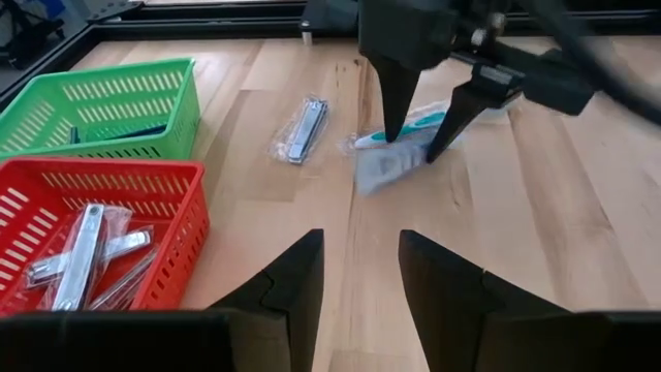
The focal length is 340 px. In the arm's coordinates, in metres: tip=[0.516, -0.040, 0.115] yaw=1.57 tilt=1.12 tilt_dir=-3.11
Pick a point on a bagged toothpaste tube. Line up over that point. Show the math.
Bagged toothpaste tube: at (387, 164)
Where the gripper would land: (362, 360)
Gap right in the picture ≈ 0.028 m
Gap up in the picture ≈ 0.139 m
Picture right, in the arm's axes = (cos(yaw), sin(yaw)) = (cos(1.57), sin(1.57)) = (0.001, 1.000)
Picture up, in the arm's axes = (-sin(yaw), cos(yaw)) = (-1.000, 0.001)
Move = gap right * picture right + gap up * picture up = 0.028 * (0.001, 1.000) + 0.139 * (-1.000, 0.001) = (-0.139, 0.028) m
Target = tip + move = (0.516, -0.040) + (-0.139, 0.028) = (0.377, -0.012) m
Length of the move = sqrt((-0.139)^2 + 0.028^2) = 0.142 m
Lined up to begin with (within 0.02 m)? 0.142 >= 0.02, so no
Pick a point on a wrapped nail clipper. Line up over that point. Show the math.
Wrapped nail clipper: at (303, 128)
Where the gripper would land: (362, 360)
Gap right in the picture ≈ -0.043 m
Gap up in the picture ≈ 0.190 m
Picture right, in the arm's axes = (cos(yaw), sin(yaw)) = (cos(1.57), sin(1.57)) = (0.001, 1.000)
Picture up, in the arm's axes = (-sin(yaw), cos(yaw)) = (-1.000, 0.001)
Move = gap right * picture right + gap up * picture up = -0.043 * (0.001, 1.000) + 0.190 * (-1.000, 0.001) = (-0.190, -0.043) m
Target = tip + move = (0.516, -0.040) + (-0.190, -0.043) = (0.326, -0.083) m
Length of the move = sqrt((-0.190)^2 + (-0.043)^2) = 0.195 m
Lined up to begin with (within 0.02 m)? 0.195 >= 0.02, so no
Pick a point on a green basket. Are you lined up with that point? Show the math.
Green basket: at (103, 103)
Where the gripper would land: (362, 360)
Gap right in the picture ≈ -0.244 m
Gap up in the picture ≈ 0.228 m
Picture right, in the arm's axes = (cos(yaw), sin(yaw)) = (cos(1.57), sin(1.57)) = (0.001, 1.000)
Picture up, in the arm's axes = (-sin(yaw), cos(yaw)) = (-1.000, 0.001)
Move = gap right * picture right + gap up * picture up = -0.244 * (0.001, 1.000) + 0.228 * (-1.000, 0.001) = (-0.228, -0.244) m
Target = tip + move = (0.516, -0.040) + (-0.228, -0.244) = (0.288, -0.284) m
Length of the move = sqrt((-0.228)^2 + (-0.244)^2) = 0.334 m
Lined up (within 0.02 m)? 0.334 >= 0.02, so no
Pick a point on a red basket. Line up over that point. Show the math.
Red basket: at (155, 197)
Where the gripper would land: (362, 360)
Gap right in the picture ≈ -0.146 m
Gap up in the picture ≈ 0.103 m
Picture right, in the arm's axes = (cos(yaw), sin(yaw)) = (cos(1.57), sin(1.57)) = (0.001, 1.000)
Picture up, in the arm's axes = (-sin(yaw), cos(yaw)) = (-1.000, 0.001)
Move = gap right * picture right + gap up * picture up = -0.146 * (0.001, 1.000) + 0.103 * (-1.000, 0.001) = (-0.103, -0.146) m
Target = tip + move = (0.516, -0.040) + (-0.103, -0.146) = (0.413, -0.186) m
Length of the move = sqrt((-0.103)^2 + (-0.146)^2) = 0.179 m
Lined up to begin with (within 0.02 m)? 0.179 >= 0.02, so no
